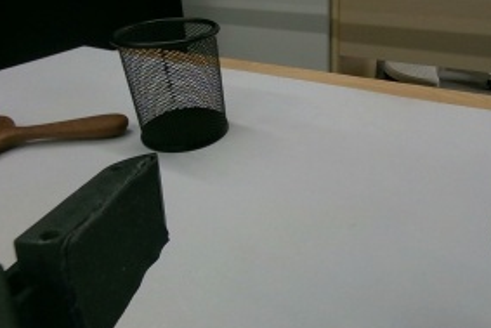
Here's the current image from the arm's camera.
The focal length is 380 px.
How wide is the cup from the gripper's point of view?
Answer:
7.6 centimeters
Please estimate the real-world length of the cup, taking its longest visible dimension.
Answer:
12.5 centimeters
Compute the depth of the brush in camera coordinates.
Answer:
34.3 centimeters
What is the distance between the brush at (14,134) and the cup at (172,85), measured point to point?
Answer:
16.7 centimeters
